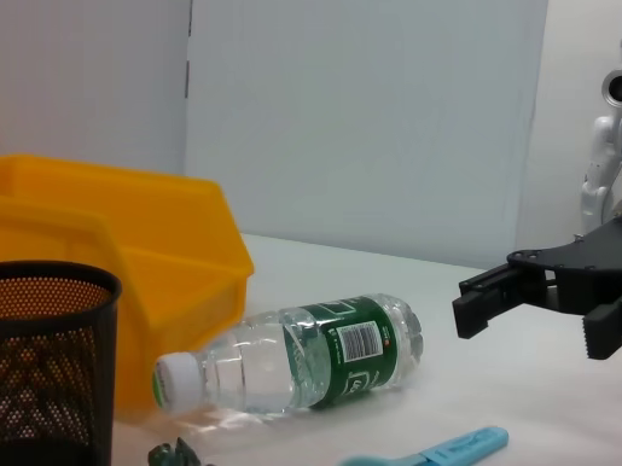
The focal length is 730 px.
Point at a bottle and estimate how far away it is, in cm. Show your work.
Location: (311, 356)
Endpoints: (279, 311), (295, 407)
Size in pixels = sqrt((295 - 279)^2 + (407 - 311)^2) = 97 px
Actual size ≈ 5.8 cm
Depth = focal length * actual size / size in pixels = 730 * 5.8 / 97 = 43.6 cm
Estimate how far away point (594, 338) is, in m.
0.355
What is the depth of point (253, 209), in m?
0.893
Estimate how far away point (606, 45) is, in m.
2.361
